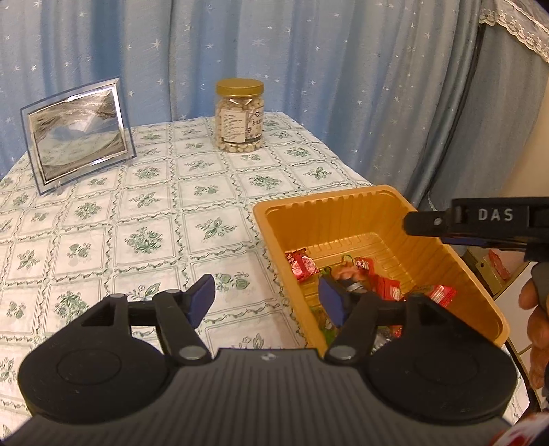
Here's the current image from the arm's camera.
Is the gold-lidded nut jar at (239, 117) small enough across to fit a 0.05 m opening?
no

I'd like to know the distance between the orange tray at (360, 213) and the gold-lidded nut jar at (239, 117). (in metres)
0.29 m

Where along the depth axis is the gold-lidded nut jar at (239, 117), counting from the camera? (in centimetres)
46 cm

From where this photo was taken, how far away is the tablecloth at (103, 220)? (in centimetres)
33 cm

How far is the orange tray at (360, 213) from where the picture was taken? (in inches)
13 in

